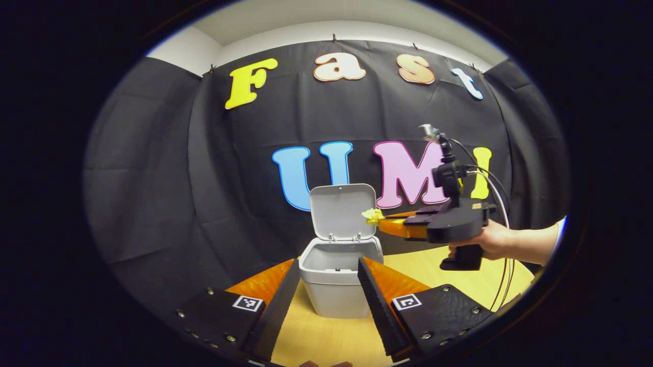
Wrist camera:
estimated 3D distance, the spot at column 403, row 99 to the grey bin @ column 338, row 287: 31.6 in
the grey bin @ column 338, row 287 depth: 12.9 in
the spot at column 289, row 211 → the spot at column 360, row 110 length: 23.2 in
